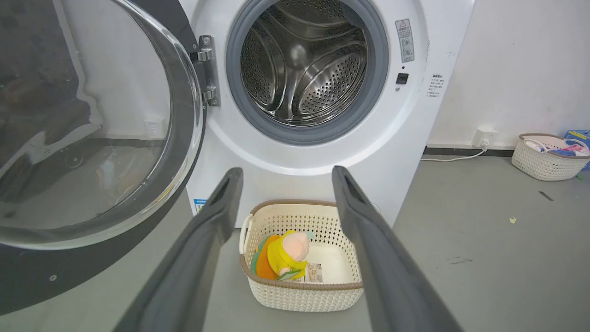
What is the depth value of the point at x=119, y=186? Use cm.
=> 33 cm, roughly.
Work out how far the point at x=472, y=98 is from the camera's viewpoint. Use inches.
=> The depth is 41 in.
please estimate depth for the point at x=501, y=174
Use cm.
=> It's roughly 104 cm from the lens.
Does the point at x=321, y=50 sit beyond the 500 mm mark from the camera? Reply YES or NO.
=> YES.
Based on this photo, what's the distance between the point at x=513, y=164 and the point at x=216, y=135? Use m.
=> Close to 1.46 m.
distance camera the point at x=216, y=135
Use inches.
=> It's roughly 21 in from the lens.
